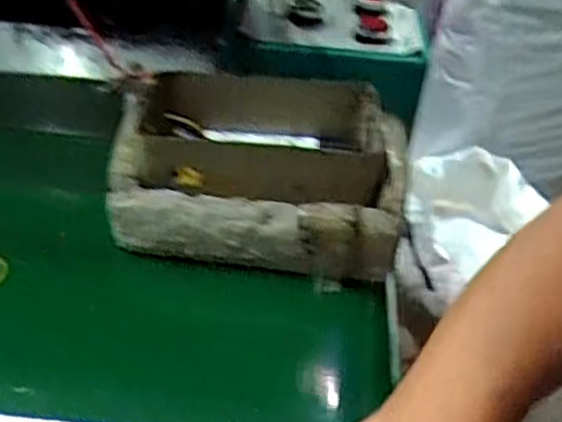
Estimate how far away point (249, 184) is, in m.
0.493
